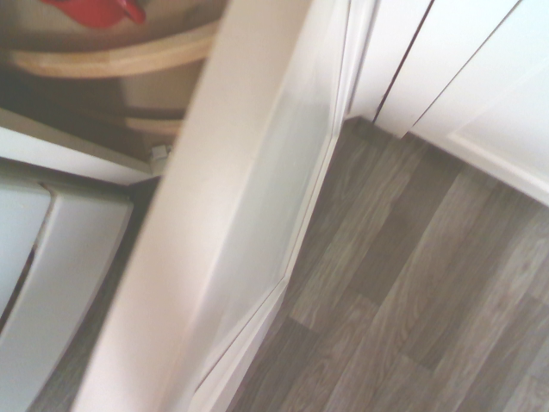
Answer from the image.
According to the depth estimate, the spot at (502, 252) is 0.891 m from the camera.
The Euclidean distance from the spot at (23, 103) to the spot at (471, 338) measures 0.799 m.
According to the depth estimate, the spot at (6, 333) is 0.656 m from the camera.
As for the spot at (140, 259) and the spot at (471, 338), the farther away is the spot at (471, 338).
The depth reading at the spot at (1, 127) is 0.454 m.
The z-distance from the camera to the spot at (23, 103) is 0.769 m.
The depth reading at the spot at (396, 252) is 0.904 m.
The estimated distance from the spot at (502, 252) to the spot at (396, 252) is 0.177 m.
